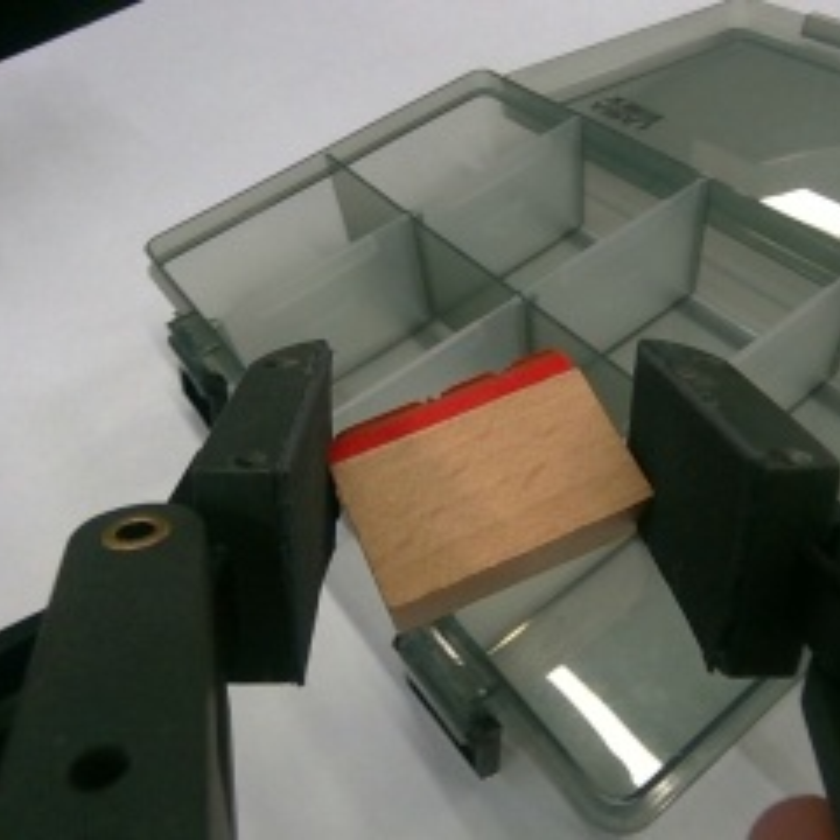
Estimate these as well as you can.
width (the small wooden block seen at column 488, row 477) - 33 millimeters.
